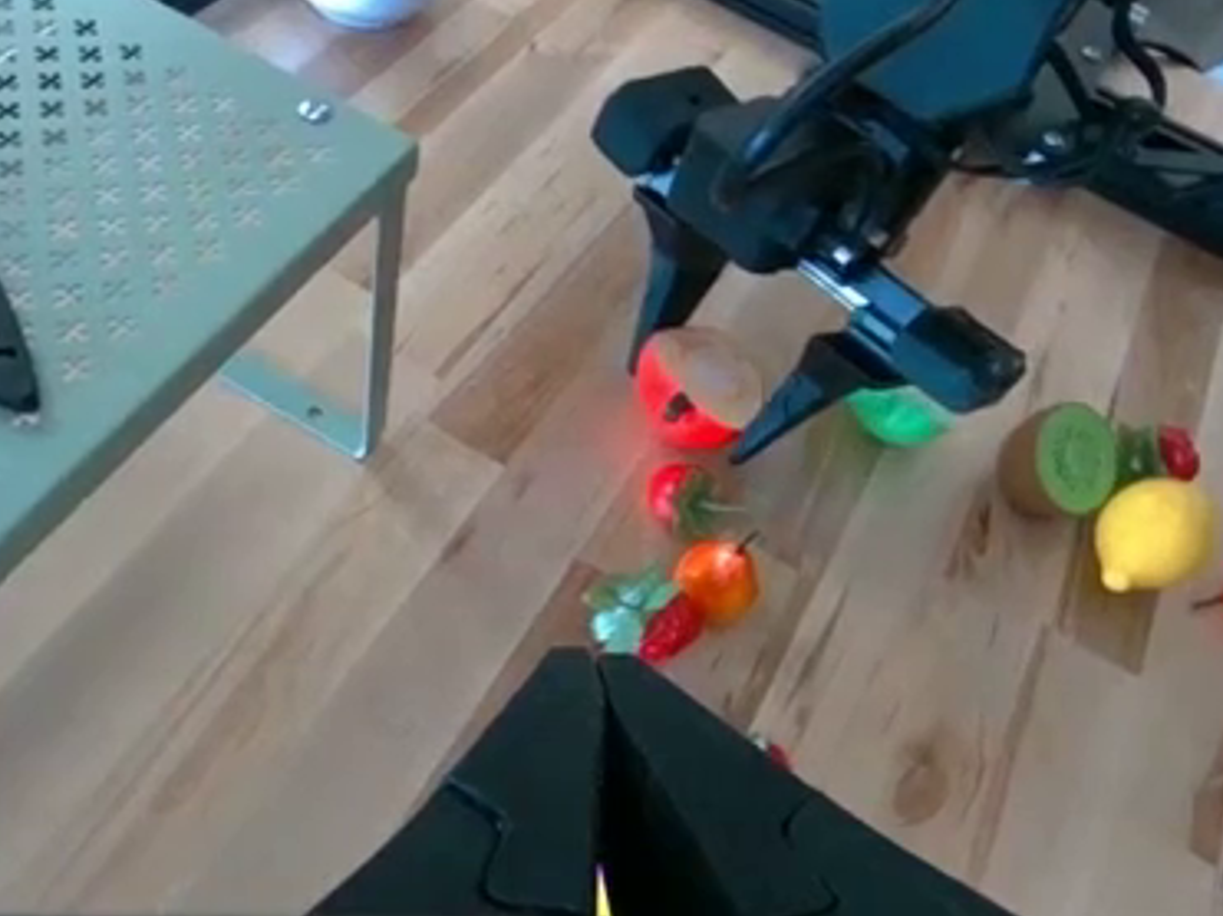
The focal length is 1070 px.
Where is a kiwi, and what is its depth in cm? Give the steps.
Location: (1056, 469)
Endpoints: (1000, 459), (1115, 459)
Apparent size = 1115 - 1000 = 115 px
True size: about 4.7 cm
Depth = focal length * true size / apparent size = 1070 * 4.7 / 115 = 43.7 cm
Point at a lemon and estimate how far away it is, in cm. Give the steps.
Location: (1158, 522)
Endpoints: (1155, 479), (1155, 588)
Apparent size = 588 - 479 = 109 px
True size: about 4.4 cm
Depth = focal length * true size / apparent size = 1070 * 4.4 / 109 = 43.2 cm
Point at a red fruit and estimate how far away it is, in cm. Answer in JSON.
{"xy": [674, 624], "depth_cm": 38.3}
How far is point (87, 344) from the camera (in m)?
0.243
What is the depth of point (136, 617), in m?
0.371
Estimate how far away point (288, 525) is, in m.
0.402
